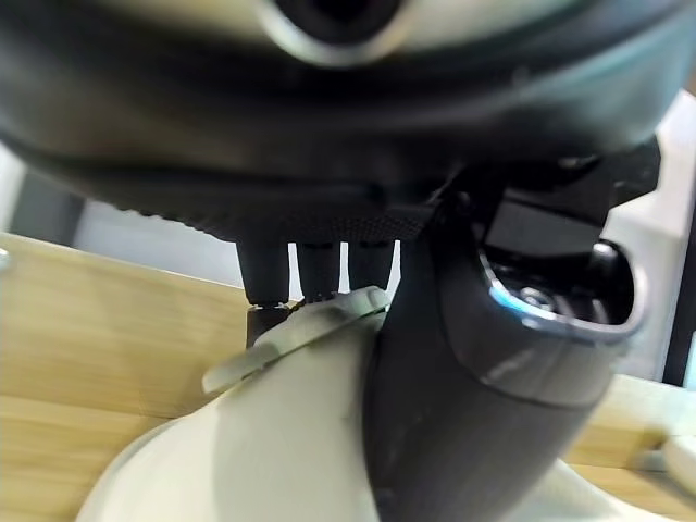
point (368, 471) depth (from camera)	0.08 m
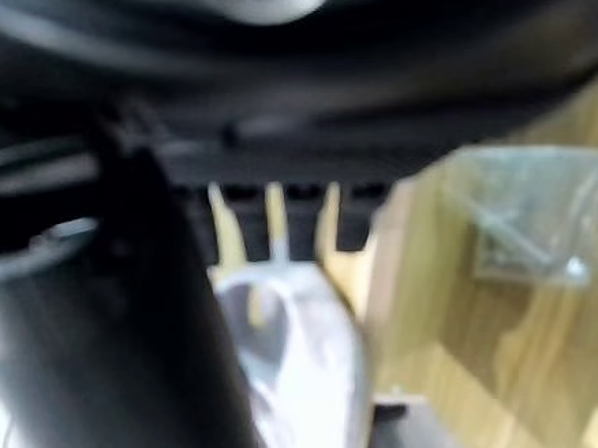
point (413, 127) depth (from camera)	0.07 m
